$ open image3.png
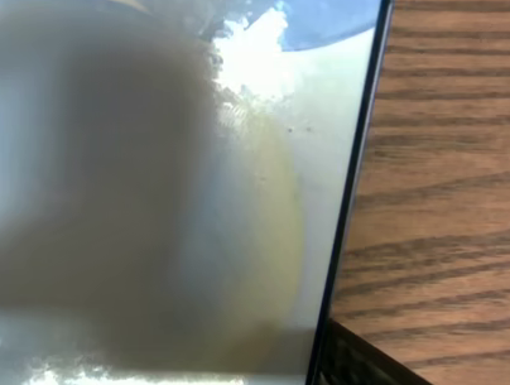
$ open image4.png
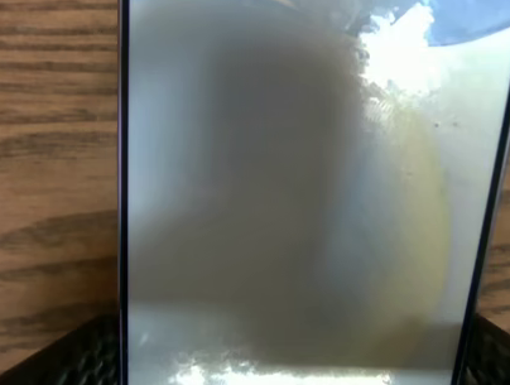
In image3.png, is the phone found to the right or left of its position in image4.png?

left

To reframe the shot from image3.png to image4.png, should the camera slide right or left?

left

